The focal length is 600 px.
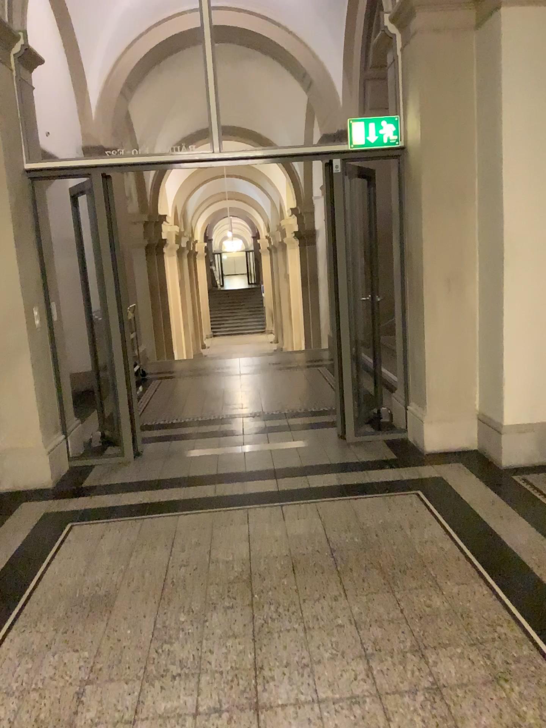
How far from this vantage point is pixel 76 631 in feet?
8.08

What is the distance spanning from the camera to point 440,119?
13.1 feet

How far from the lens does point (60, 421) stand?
474 cm

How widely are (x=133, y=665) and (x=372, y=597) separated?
998 millimetres

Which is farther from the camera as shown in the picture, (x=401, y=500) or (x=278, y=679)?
(x=401, y=500)

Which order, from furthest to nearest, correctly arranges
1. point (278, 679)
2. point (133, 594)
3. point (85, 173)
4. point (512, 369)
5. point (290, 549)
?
point (85, 173)
point (512, 369)
point (290, 549)
point (133, 594)
point (278, 679)

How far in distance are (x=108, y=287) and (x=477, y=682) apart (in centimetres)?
346

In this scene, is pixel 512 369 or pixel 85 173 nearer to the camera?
pixel 512 369

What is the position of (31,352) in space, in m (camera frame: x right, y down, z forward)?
(-1.64, -0.06, 4.08)

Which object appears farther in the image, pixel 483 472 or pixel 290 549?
pixel 483 472

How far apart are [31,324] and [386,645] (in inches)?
120

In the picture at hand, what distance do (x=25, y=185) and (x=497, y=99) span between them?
122 inches

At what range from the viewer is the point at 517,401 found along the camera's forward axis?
3822 mm

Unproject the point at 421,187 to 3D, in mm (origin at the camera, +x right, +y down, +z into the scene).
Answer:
(991, -1176, 4082)

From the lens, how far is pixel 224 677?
2.13 metres

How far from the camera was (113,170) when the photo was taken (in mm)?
4297

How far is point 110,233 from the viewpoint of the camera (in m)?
4.43

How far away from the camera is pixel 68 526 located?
3486 millimetres

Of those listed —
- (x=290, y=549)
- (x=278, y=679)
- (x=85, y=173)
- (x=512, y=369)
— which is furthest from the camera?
(x=85, y=173)

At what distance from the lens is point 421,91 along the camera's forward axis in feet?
13.0

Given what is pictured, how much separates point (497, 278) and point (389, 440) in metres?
1.51

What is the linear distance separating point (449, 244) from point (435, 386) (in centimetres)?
100

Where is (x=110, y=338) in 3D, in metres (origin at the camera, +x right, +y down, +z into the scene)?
(-1.21, -0.17, 4.47)
